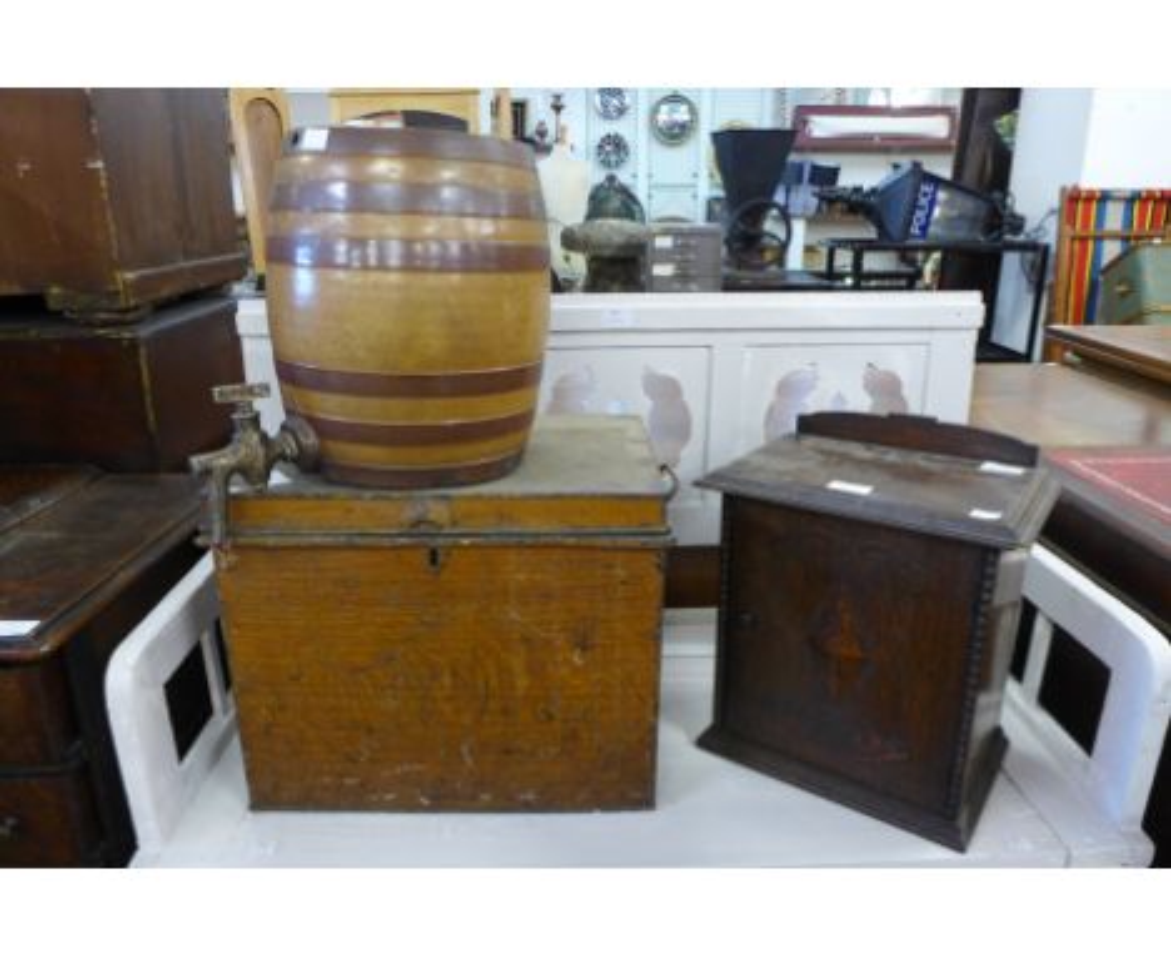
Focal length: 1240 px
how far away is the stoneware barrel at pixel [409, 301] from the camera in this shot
The stoneware barrel at pixel [409, 301] sits about 122.4 centimeters away.
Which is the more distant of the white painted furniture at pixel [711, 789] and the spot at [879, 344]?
My answer is the spot at [879, 344].
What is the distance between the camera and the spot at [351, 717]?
Close to 137.7 centimeters.
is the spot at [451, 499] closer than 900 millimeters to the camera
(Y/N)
N
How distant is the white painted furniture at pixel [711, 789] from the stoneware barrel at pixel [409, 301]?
approx 68.9 centimeters
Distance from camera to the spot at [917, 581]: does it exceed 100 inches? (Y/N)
N
